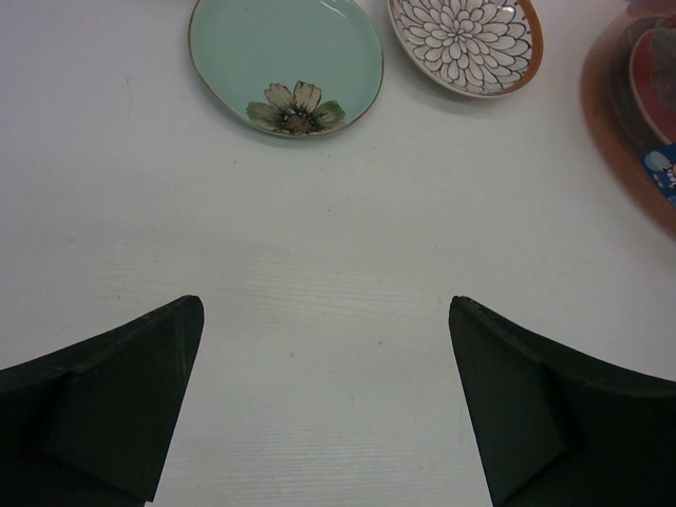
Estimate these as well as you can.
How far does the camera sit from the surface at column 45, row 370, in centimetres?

8.0 cm.

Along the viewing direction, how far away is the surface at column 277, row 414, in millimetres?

348 mm.

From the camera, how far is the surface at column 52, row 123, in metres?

0.349 m.

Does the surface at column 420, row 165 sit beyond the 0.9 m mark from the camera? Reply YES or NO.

NO.

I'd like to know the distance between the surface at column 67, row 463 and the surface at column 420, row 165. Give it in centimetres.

41.4 cm.

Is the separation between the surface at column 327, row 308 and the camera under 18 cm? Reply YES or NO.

NO.

